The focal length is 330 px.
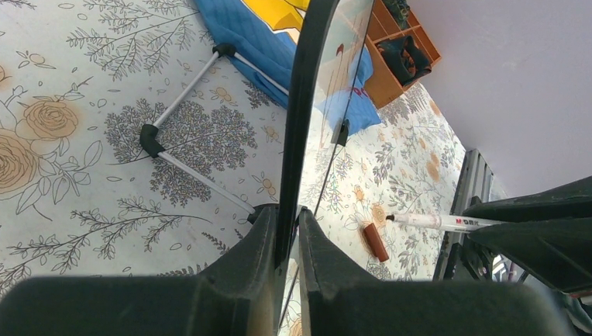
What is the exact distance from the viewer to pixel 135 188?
0.221m

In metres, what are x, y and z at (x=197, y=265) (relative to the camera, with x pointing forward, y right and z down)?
(0.227, -0.067, 0.067)

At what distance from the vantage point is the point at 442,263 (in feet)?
1.510

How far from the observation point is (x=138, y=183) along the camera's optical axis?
22.3 cm

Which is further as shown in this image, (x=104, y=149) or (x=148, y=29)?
(x=148, y=29)

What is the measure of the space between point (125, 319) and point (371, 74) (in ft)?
1.677

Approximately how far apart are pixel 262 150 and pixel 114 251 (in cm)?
15.7

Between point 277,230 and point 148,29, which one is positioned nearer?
point 277,230

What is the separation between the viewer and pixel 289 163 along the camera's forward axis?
0.103 metres

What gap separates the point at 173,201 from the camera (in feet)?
0.771

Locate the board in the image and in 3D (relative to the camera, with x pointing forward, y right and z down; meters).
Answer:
(308, 99), at (0.093, 0.003, -0.019)

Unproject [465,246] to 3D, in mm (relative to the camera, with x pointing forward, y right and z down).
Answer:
(513, 262, 121)

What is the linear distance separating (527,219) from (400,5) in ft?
1.805

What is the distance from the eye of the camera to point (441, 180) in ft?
1.915

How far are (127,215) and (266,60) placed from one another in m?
0.222

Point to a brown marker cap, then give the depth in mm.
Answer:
(376, 241), 362 mm

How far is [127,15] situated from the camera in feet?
0.907

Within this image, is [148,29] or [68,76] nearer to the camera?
[68,76]

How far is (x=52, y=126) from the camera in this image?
202mm
